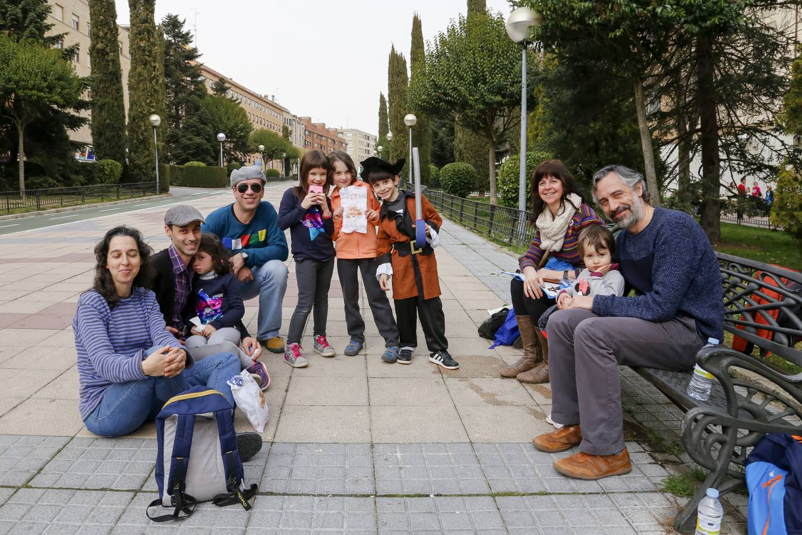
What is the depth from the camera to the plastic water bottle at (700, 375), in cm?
261.1
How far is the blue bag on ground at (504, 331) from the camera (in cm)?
527.7
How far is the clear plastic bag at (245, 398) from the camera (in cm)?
325.0
